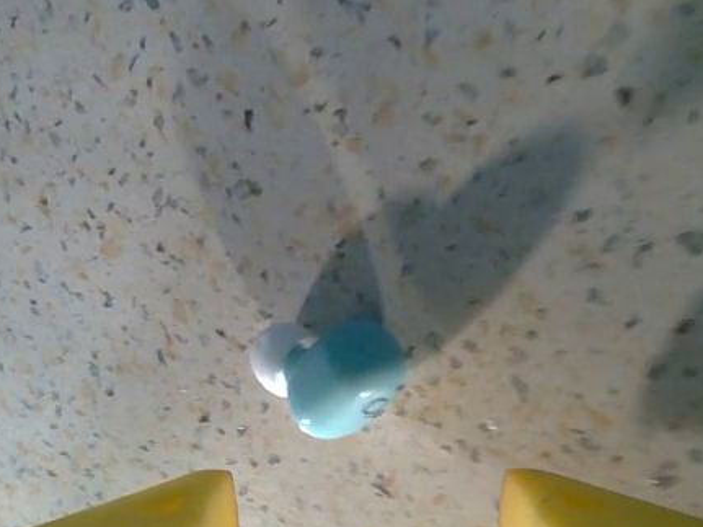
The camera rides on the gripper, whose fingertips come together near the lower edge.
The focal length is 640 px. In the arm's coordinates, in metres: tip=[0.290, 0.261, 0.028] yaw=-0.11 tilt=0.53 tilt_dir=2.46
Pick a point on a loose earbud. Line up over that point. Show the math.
Loose earbud: pixel (333, 377)
Going straight down, the gripper lands at: (413, 452)
Offset right in the picture ≈ -0.008 m
Offset up in the picture ≈ 0.016 m
Picture right, in the arm's axes = (cos(yaw), sin(yaw)) = (cos(-0.11), sin(-0.11)) = (0.994, -0.110)
Picture up, in the arm's axes = (-sin(yaw), cos(yaw)) = (0.110, 0.994)
Move = offset right * picture right + offset up * picture up = -0.008 * (0.994, -0.110) + 0.016 * (0.110, 0.994) = (-0.006, 0.017) m
Target = tip + move = (0.290, 0.261) + (-0.006, 0.017) = (0.284, 0.278) m
Length of the move = sqrt((-0.006)^2 + 0.017^2) = 0.018 m
Lined up before moving (within 0.02 m)? 0.018 < 0.02, so yes
